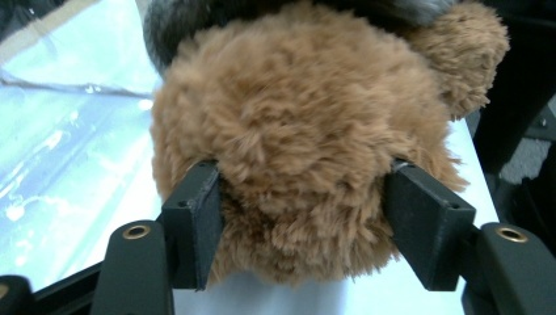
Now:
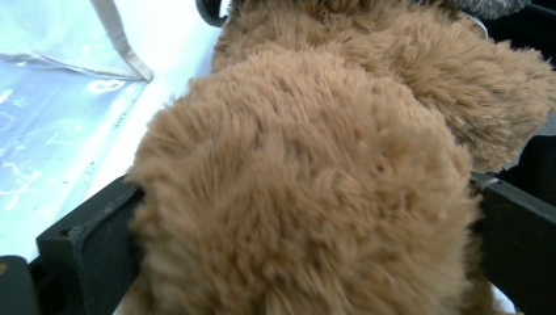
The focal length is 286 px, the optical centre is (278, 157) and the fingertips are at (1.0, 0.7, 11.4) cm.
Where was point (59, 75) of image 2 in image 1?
[114, 98]
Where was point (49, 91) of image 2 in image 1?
[106, 109]
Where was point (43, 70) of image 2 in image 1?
[103, 94]
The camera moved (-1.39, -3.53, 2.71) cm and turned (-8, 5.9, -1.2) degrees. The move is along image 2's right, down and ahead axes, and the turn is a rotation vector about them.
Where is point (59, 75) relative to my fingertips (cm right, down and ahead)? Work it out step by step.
Same point in image 1: (114, 98)
Lens distortion: small
Corrected for the turn = (114, 98) rotated by (8, -5.9, 1.2) degrees = (66, 45)
Disparity in y = 45 − 75 = -30 px
Pixels from centre = 45 − 157 = -112 px
Depth = (focal length × move down − pixels from centre × move ahead) ÷ disparity = (286 × (-3.53) − (-112) × 2.71) ÷ (-30) = (-1009.58 − (-303.52)) ÷ (-30) = -706.06 ÷ (-30) = 23.5 cm
Right of the camera ≈ -18.2 cm
Down from the camera ≈ -6.8 cm
Offset = (right, down, depth) − fingertips = (-18.2, -6.8, 23.5) − (1.0, 0.7, 11.4) = (-19.2, -7.5, 12.1) cm
Between the fingers? no
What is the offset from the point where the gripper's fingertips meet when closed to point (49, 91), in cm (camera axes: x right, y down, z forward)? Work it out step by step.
Same point in image 1: (106, 109)
Lens distortion: small
Corrected for the turn = (106, 109) rotated by (8, -5.9, 1.2) degrees = (57, 57)
Disparity in y = 57 − 91 = -34 px
Pixels from centre = 57 − 157 = -100 px
Depth = (focal length × move down − pixels from centre × move ahead) ÷ disparity = (286 × (-3.53) − (-100) × 2.71) ÷ (-34) = (-1009.58 − (-271)) ÷ (-34) = -738.58 ÷ (-34) = 21.7 cm
Right of the camera ≈ -17.6 cm
Down from the camera ≈ -5.1 cm
Offset = (right, down, depth) − fingertips = (-17.6, -5.1, 21.7) − (1.0, 0.7, 11.4) = (-18.6, -5.8, 10.3) cm
Between the fingers? no
